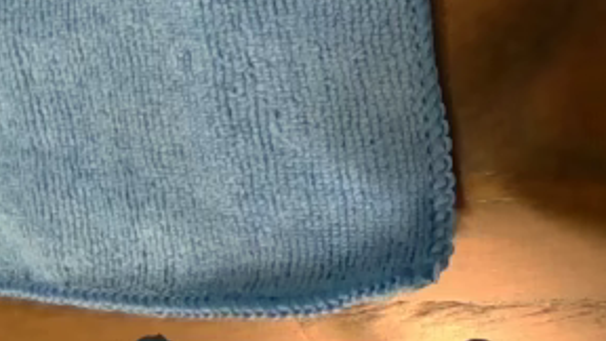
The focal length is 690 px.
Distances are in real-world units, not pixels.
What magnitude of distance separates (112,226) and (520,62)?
0.095 metres

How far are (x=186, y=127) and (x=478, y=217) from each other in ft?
0.201

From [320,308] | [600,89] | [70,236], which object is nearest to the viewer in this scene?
[600,89]

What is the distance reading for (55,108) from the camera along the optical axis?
0.508 feet

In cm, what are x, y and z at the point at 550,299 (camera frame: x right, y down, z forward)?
(4.4, 2.3, 12.3)

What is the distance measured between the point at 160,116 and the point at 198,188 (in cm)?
1.7

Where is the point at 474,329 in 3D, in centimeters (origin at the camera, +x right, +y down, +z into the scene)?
(3.2, 3.0, 13.0)

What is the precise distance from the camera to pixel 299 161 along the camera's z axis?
133mm

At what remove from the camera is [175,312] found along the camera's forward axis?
0.482 ft

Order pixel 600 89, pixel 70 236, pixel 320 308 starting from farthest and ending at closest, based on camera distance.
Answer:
pixel 70 236 → pixel 320 308 → pixel 600 89

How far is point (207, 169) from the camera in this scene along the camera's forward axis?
0.464 feet

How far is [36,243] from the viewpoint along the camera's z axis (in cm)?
16.2

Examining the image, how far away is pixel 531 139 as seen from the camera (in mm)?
118

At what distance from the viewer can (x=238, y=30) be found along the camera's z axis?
0.132m

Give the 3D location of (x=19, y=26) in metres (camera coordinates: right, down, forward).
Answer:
(-0.063, -0.032, 0.152)

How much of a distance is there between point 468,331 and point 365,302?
0.069 feet

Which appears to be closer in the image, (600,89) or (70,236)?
(600,89)

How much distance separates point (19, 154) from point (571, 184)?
121 millimetres

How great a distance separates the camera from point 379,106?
124 millimetres

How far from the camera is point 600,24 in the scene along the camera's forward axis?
0.110 metres

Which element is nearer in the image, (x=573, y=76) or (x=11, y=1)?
(x=573, y=76)
